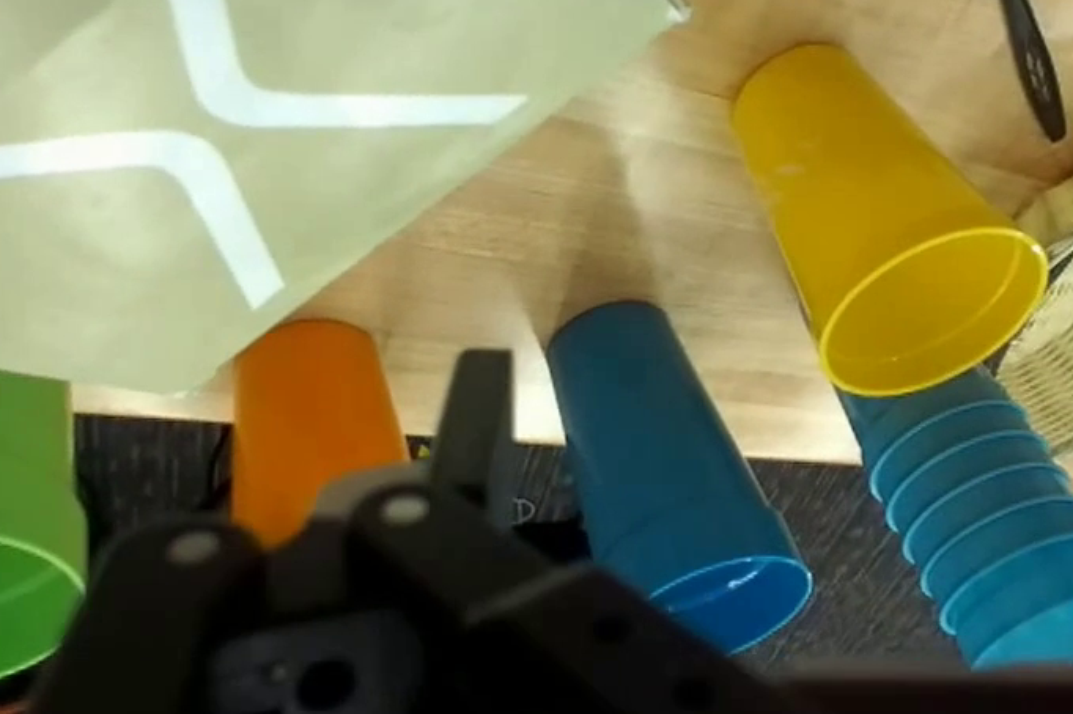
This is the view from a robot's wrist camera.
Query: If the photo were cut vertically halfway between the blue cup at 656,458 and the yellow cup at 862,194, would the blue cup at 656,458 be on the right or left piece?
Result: Left.
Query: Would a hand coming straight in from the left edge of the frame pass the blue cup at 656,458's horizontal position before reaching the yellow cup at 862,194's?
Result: Yes.
